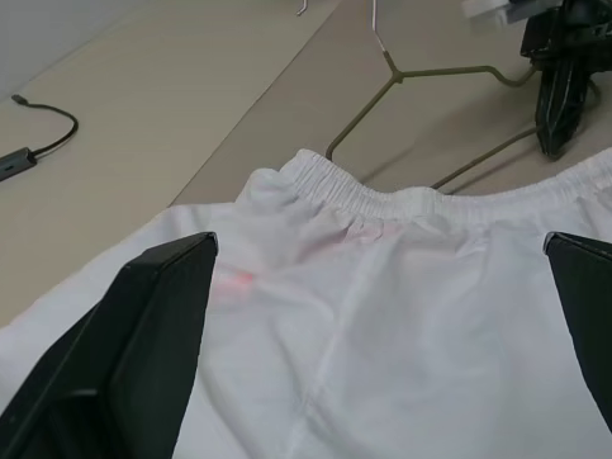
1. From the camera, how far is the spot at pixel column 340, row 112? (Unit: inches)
18.7
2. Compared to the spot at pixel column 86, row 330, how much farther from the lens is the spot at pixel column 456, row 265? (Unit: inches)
8.9
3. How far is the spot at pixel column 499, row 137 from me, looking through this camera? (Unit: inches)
15.6
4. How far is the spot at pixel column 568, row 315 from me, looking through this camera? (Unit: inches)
3.7
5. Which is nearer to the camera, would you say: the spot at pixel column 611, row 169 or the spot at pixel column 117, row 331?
spot at pixel column 117, row 331
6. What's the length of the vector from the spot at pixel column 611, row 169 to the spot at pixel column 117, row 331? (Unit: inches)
12.5
